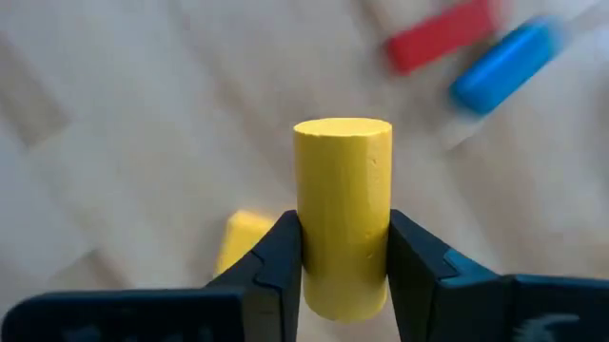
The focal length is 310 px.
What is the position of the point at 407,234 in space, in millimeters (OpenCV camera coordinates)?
(27, 17, 84)

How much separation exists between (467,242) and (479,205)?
29 millimetres

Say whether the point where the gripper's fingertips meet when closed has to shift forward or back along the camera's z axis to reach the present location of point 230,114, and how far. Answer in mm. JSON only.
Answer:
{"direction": "forward", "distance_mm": 85}

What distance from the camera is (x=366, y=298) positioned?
0.092 meters

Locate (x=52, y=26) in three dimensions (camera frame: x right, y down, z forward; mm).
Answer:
(-147, -84, 174)

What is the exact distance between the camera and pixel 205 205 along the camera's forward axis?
0.661ft

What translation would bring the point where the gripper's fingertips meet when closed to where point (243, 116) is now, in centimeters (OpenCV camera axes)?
(-5.2, -5.4, 8.7)

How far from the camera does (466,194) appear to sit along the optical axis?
0.224m

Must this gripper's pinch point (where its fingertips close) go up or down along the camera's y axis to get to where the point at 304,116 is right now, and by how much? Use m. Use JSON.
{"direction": "up", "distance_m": 0.055}

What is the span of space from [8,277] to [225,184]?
14.8cm

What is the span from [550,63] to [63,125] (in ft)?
1.066

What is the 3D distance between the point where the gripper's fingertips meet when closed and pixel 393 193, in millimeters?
118

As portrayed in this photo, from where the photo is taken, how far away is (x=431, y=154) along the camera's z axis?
216mm

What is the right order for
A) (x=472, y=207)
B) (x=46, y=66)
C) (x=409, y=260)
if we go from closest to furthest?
1. (x=409, y=260)
2. (x=46, y=66)
3. (x=472, y=207)

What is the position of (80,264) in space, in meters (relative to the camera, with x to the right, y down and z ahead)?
(-0.148, 0.060, 0.197)

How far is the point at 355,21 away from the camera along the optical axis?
0.641ft

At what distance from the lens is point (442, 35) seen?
18.9 centimetres

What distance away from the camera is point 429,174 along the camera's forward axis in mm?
218

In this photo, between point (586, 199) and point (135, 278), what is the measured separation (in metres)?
0.337

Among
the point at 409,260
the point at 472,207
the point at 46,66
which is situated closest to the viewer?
the point at 409,260

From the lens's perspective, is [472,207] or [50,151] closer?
[50,151]

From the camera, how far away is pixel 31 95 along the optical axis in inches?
7.03

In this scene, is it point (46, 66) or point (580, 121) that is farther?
point (580, 121)

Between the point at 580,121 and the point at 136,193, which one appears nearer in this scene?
the point at 136,193

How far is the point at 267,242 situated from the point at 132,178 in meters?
0.152

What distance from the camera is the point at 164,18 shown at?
181 mm
